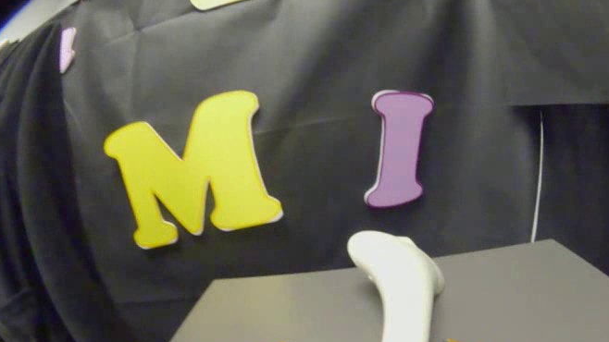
Of the pair the black cloth wall at pixel (326, 61) and the spot at pixel (606, 277), the one farther out is the black cloth wall at pixel (326, 61).
In camera coordinates, the spot at pixel (260, 91) has a depth of 23.2 in.
The camera's distance to the spot at pixel (243, 41) is greater than its distance to the spot at pixel (546, 252) by 11.6 in.
From the camera's viewpoint, the closer of the spot at pixel (213, 62) and the grey table at pixel (565, 310) is the grey table at pixel (565, 310).
Measured from the camera, the spot at pixel (190, 132) is 23.3 in away.
The grey table at pixel (565, 310) and the black cloth wall at pixel (326, 61) sit about 24.1 in from each other.
